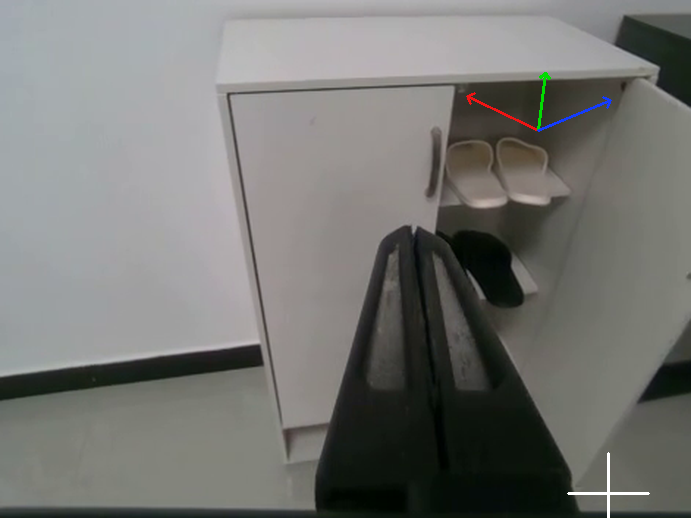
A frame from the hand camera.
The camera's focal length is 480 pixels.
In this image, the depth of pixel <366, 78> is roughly 18 inches.
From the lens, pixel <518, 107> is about 31 inches away.
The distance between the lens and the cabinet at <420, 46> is 21 inches.
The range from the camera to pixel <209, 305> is 37 inches.
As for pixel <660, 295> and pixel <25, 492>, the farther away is pixel <25, 492>.
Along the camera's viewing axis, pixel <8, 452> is 37 inches out.
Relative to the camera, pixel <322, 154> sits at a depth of 20 inches.
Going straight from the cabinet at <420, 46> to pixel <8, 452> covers 40 inches.
